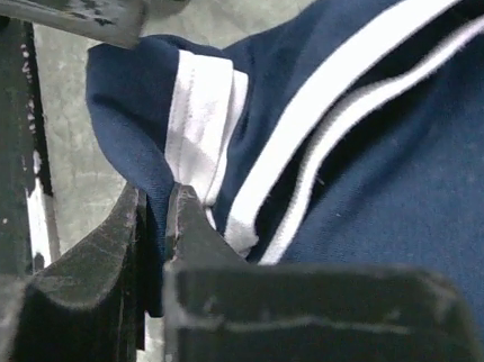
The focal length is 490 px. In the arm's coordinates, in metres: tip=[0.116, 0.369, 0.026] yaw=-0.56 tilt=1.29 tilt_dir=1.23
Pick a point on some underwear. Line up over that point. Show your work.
Underwear: pixel (477, 192)
Going straight down, the gripper lands at: (168, 194)
Error right in the picture ≈ 0.081 m
Error up in the picture ≈ -0.008 m
Picture right, in the arm's axes = (cos(yaw), sin(yaw)) = (cos(-0.56), sin(-0.56)) = (0.847, -0.531)
Picture up, in the arm's axes = (-sin(yaw), cos(yaw)) = (0.531, 0.847)
Move = error right × picture right + error up × picture up = 0.081 × (0.847, -0.531) + (-0.008) × (0.531, 0.847) = (0.064, -0.050) m
Target = tip + move = (0.116, 0.369) + (0.064, -0.050) = (0.180, 0.319) m
Distance to move = √(0.064² + (-0.050)²) = 0.081 m
Lined up to begin with (within 0.02 m)? 0.081 ≥ 0.02, so no
